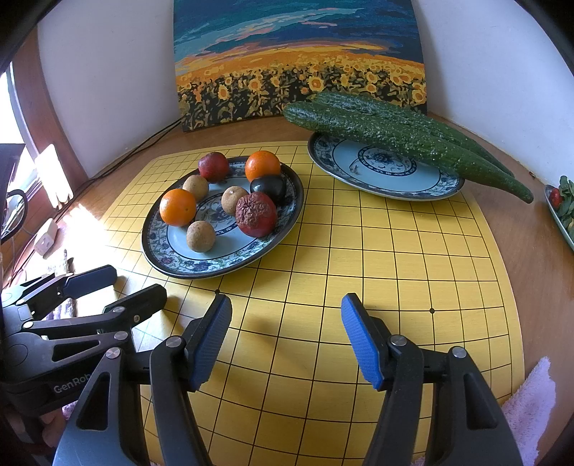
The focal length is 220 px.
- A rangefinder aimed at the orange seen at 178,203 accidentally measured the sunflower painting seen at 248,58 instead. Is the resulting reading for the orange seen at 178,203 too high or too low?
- Too high
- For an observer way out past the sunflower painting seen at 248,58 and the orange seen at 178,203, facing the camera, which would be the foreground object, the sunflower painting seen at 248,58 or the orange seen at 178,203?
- The sunflower painting
